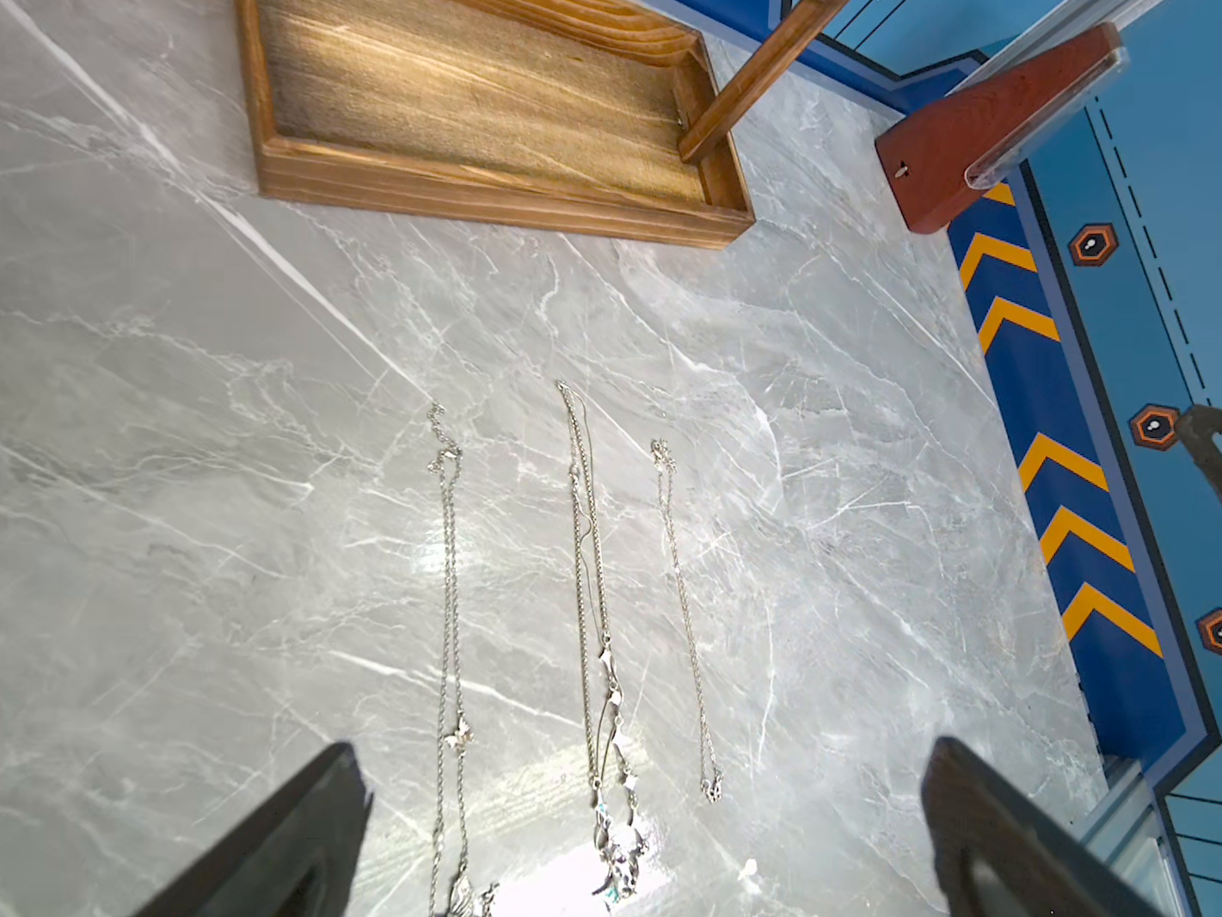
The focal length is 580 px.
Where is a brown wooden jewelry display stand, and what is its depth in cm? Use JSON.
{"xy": [468, 89], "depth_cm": 34.9}
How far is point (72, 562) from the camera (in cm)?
20.4
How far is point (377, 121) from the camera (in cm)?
31.0
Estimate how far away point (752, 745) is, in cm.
34.4
